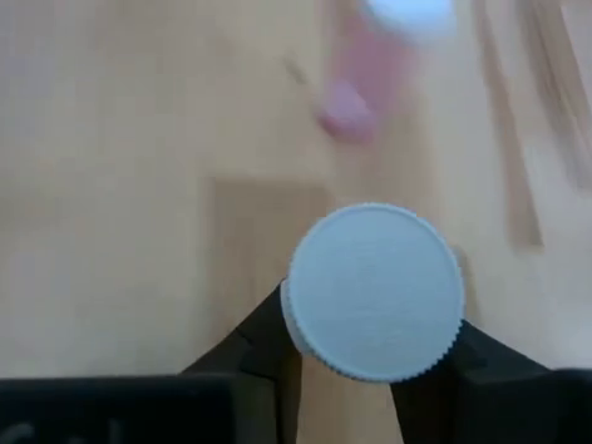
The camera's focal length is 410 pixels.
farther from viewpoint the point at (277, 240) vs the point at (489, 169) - The point at (489, 169)
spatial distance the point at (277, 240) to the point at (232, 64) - 8cm
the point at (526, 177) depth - 18cm
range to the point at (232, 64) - 17cm
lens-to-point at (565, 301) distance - 16cm
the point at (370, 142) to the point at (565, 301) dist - 10cm
